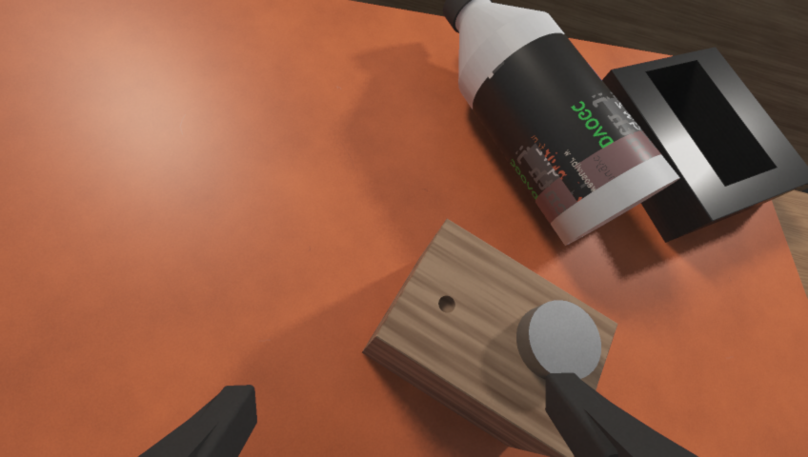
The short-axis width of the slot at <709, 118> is 50 millimetres.
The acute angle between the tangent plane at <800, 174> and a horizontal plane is 0 degrees.
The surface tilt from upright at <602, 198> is 41 degrees.
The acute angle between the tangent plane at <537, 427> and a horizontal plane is 0 degrees.
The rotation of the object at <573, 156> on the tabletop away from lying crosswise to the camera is 61 degrees.
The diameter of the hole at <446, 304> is 7 millimetres.
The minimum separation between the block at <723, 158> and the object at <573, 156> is 20 millimetres.
